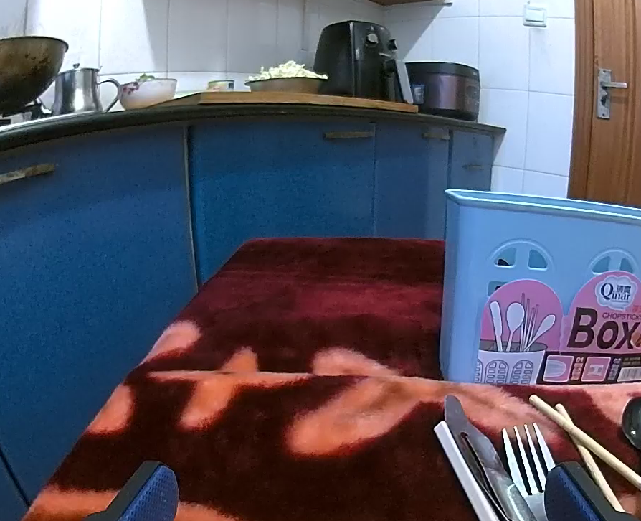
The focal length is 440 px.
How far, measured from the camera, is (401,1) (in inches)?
61.15

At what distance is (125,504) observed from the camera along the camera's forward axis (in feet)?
0.272

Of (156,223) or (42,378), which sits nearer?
(42,378)

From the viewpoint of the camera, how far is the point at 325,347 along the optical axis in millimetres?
311

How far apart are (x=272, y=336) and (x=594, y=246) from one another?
227 millimetres

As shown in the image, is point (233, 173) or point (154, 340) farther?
point (233, 173)

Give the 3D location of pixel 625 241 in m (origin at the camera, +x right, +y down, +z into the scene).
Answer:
(0.174, -0.018, 0.213)

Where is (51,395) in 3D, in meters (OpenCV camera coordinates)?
(-0.370, 0.162, 0.501)

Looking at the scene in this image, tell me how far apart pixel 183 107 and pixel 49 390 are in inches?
16.47

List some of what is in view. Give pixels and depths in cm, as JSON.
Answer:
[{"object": "knife", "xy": [490, 468], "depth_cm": 16.5}, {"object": "fork", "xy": [528, 464], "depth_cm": 16.3}, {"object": "blanket-covered worktop", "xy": [304, 421], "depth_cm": 21.2}]

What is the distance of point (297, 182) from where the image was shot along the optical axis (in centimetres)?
80.3

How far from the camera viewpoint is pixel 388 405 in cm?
22.3

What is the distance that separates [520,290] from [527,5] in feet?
5.114

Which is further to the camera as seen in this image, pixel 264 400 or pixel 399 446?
pixel 264 400

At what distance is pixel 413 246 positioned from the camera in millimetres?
535

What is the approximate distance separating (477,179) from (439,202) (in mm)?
281

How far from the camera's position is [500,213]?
0.740 feet

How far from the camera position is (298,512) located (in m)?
0.156
